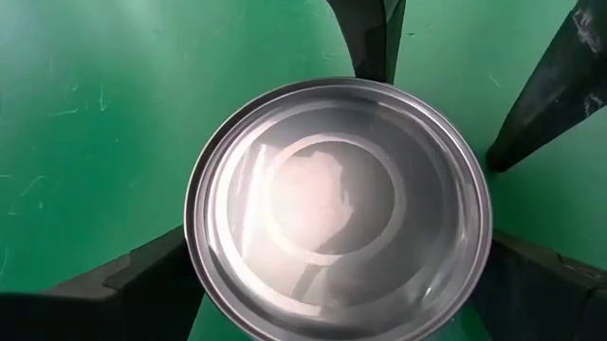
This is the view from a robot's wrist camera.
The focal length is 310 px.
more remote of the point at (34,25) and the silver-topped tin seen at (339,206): the point at (34,25)
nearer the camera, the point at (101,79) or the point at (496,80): the point at (496,80)
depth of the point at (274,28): 167 millimetres
